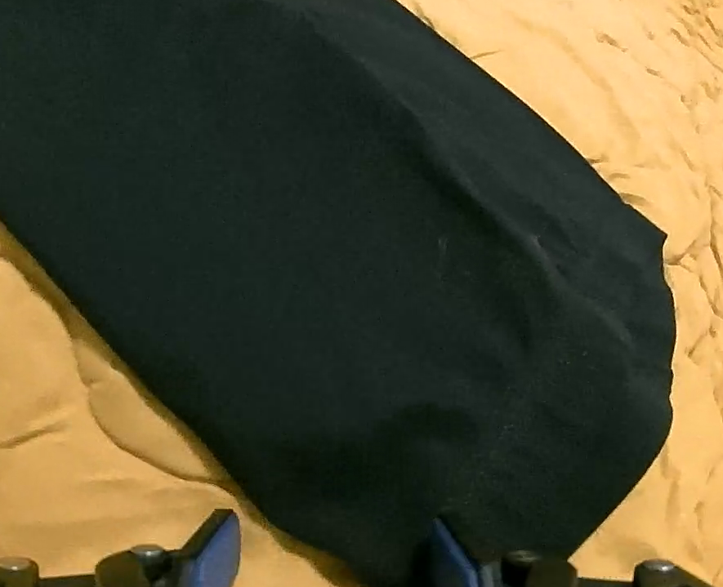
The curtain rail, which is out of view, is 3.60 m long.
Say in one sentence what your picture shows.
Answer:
It shows a dark piece of cloth lying on a yellow-orange quilted cover, with gripper fingers at the bottom of the view.
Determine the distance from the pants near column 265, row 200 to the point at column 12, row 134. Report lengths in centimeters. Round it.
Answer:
9 centimeters.
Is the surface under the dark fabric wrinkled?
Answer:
Yes, it's wrinkled.
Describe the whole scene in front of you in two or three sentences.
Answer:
A piece of very dark fabric, possibly part of a garment, lies across a wrinkled, yellow-orange quilted cover. It runs from the upper left toward the lower right, with a soft crease along its upper side. Two gripper fingers with blue parts show at the bottom edge.
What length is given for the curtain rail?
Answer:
The curtain rail is 3.60 m long.
